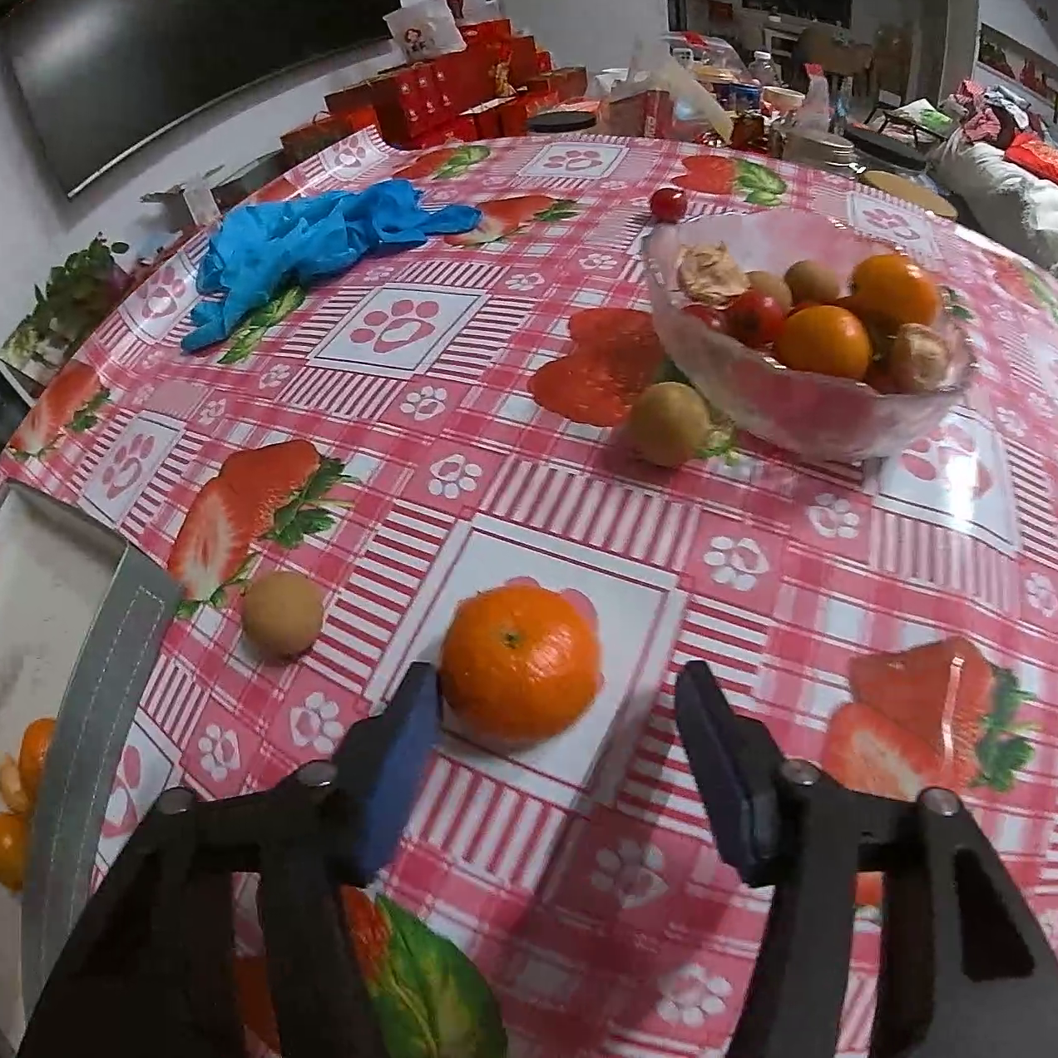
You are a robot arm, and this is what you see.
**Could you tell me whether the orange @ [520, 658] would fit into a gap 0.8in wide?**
no

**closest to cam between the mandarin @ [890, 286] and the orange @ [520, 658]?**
the orange

